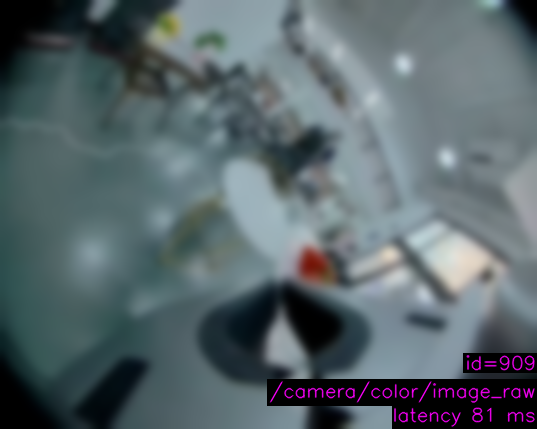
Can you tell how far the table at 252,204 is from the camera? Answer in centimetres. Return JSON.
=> {"value_cm": 54.5}
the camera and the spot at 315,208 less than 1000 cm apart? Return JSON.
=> {"value": true}
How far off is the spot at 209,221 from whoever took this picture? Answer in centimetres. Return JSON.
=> {"value_cm": 118.1}
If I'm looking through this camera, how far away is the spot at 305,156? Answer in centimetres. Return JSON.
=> {"value_cm": 163.8}
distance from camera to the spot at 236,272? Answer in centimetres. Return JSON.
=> {"value_cm": 116.9}
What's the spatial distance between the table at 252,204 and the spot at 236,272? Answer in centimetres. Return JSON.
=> {"value_cm": 86.6}
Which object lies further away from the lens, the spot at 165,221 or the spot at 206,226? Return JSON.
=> {"value": "spot at 206,226"}
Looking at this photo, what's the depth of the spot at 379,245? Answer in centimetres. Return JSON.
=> {"value_cm": 383.8}
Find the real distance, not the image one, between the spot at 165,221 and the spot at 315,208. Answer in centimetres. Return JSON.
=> {"value_cm": 641.6}
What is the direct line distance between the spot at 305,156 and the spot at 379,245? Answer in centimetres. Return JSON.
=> {"value_cm": 441.2}
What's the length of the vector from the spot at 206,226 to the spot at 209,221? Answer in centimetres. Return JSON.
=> {"value_cm": 6.8}
